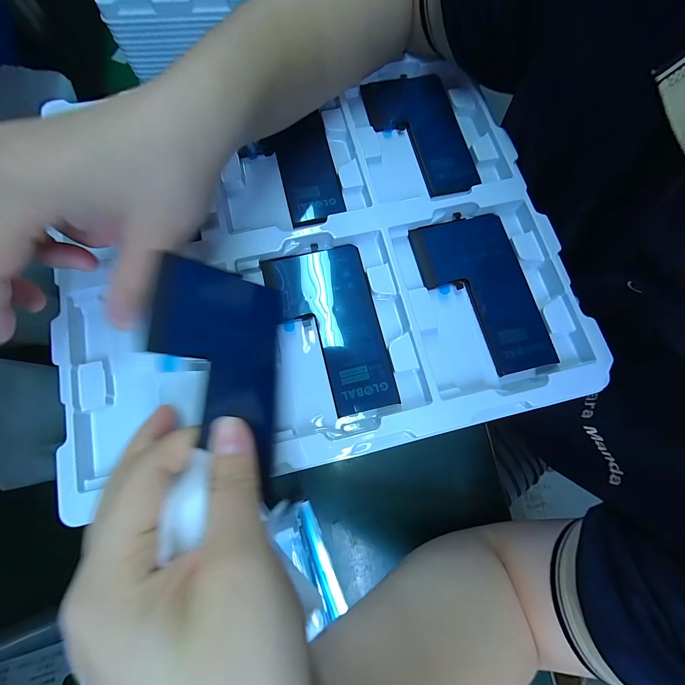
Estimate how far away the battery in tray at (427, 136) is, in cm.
23.2
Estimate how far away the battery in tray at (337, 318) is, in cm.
19.3
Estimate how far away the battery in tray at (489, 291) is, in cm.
19.9
